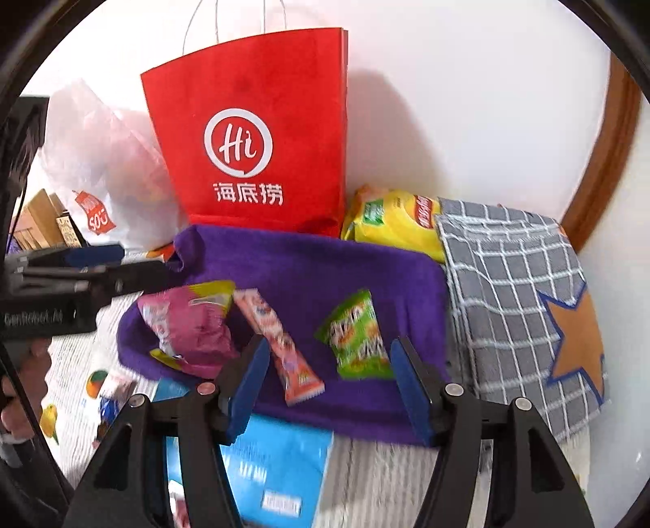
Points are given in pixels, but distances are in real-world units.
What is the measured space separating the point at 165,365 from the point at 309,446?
15.9 centimetres

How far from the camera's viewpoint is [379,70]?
0.24 m

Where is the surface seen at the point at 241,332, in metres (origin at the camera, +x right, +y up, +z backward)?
(-0.091, -0.058, -0.243)

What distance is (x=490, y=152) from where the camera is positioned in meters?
0.30

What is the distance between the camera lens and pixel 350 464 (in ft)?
0.58

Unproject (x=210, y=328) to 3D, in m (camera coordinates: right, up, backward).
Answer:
(-0.106, -0.046, -0.199)

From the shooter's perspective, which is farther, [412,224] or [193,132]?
[412,224]

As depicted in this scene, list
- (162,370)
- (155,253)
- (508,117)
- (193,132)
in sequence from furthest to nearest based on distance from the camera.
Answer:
1. (155,253)
2. (508,117)
3. (193,132)
4. (162,370)

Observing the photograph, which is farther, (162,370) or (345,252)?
(345,252)

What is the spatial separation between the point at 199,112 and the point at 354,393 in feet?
1.07

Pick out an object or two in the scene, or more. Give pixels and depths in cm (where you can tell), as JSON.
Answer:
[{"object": "candy stick packet", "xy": [280, 345], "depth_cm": 22.6}, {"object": "orange star", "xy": [579, 338]}]

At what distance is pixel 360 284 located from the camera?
296 millimetres

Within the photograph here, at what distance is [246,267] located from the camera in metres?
0.31

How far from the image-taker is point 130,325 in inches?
8.48

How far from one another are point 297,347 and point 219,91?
27.4 cm

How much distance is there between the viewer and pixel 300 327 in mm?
263

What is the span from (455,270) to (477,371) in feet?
0.35

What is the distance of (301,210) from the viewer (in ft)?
0.93
